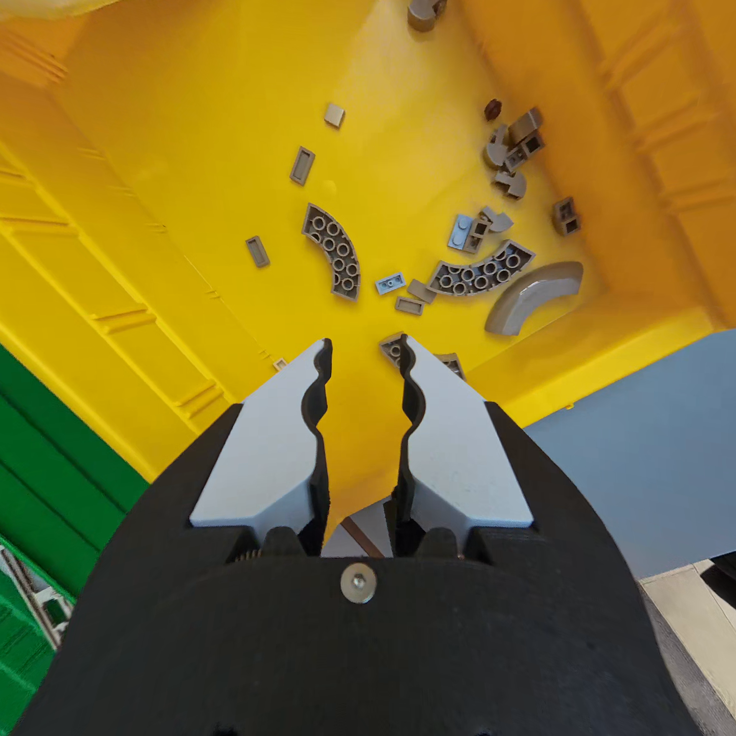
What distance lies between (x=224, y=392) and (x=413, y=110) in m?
0.167

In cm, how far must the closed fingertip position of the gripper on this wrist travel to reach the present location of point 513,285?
8.6

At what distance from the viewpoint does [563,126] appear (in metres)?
0.126

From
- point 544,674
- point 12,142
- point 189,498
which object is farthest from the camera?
point 12,142

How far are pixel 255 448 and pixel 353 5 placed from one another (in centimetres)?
19.4

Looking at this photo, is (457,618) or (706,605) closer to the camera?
(457,618)

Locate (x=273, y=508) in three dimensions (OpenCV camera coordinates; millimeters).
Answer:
(-20, 30, 65)

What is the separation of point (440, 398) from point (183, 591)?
0.075 m

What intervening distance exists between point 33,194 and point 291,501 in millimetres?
173

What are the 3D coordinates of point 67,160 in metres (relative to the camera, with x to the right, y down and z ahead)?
(-0.148, -0.102, 0.152)

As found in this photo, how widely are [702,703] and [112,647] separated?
220.8cm

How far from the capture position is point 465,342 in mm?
184

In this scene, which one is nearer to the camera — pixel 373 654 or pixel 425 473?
pixel 373 654

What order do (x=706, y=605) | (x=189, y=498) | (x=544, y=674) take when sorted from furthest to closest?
1. (x=706, y=605)
2. (x=189, y=498)
3. (x=544, y=674)

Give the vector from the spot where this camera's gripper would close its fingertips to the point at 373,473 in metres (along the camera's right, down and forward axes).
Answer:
(0.004, 0.072, 0.016)

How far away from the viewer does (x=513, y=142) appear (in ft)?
0.480

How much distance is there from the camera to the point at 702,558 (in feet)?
0.704

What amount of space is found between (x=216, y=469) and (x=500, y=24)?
189mm

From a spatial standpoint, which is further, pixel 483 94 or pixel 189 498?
pixel 483 94

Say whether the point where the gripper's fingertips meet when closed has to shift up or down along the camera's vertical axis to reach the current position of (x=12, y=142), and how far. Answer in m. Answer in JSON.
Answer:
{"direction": "up", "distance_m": 0.083}

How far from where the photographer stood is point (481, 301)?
0.175m

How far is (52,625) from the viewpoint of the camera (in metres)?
0.276

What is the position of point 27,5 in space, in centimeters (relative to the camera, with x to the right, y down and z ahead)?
(-11.0, -11.7, 9.9)

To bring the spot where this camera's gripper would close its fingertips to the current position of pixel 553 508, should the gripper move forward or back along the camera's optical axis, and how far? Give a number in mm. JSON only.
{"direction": "back", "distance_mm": 88}

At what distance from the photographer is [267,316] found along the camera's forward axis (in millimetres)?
192

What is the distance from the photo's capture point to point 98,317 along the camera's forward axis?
12.5 cm

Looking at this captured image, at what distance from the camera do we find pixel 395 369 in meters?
0.194
